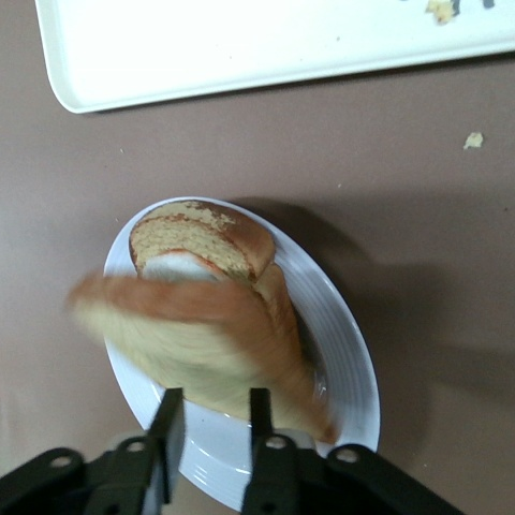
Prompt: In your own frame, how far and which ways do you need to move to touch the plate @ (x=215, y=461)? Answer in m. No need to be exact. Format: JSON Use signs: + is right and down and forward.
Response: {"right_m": -0.01, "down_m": 0.10, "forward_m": 0.11}

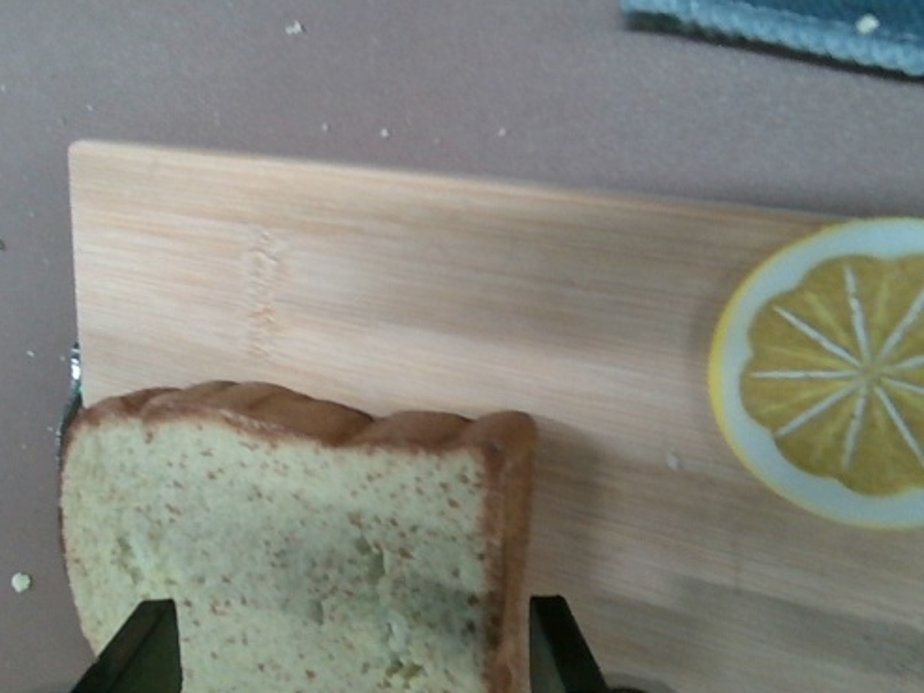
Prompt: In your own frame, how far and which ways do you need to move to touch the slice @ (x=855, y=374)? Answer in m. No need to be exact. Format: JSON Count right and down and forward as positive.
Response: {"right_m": 0.10, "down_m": -0.06, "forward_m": -0.02}

